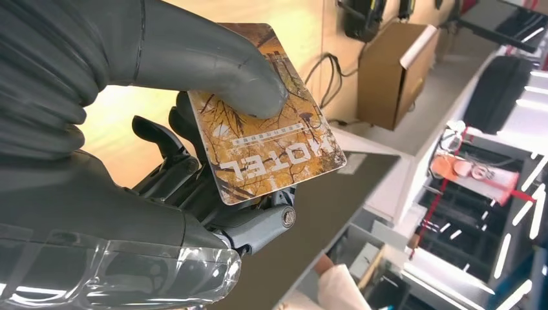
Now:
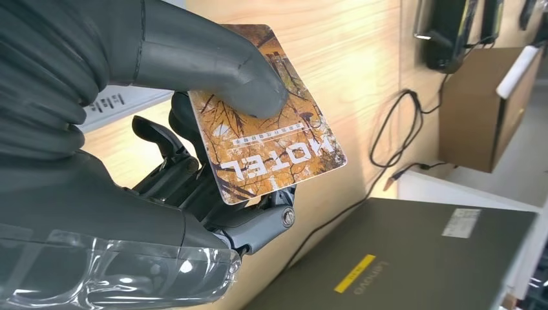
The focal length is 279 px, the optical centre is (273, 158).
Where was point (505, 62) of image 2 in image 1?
[410, 38]
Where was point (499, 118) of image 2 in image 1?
[401, 85]
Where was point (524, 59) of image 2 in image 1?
[425, 36]
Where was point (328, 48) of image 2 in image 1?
[255, 9]
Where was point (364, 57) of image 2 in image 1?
[289, 20]
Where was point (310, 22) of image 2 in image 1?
out of view
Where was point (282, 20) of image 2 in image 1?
out of view
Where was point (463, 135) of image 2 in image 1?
[375, 98]
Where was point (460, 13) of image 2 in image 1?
out of view
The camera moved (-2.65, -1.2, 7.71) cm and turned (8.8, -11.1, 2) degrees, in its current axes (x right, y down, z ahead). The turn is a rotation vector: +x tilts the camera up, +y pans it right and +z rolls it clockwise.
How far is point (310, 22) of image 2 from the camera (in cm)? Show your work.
In image 1: out of view, so can't triangulate
Depth by eye: about 36.1 cm
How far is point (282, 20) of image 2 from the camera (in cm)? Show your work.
In image 1: out of view, so can't triangulate
Depth by eye: about 33.3 cm
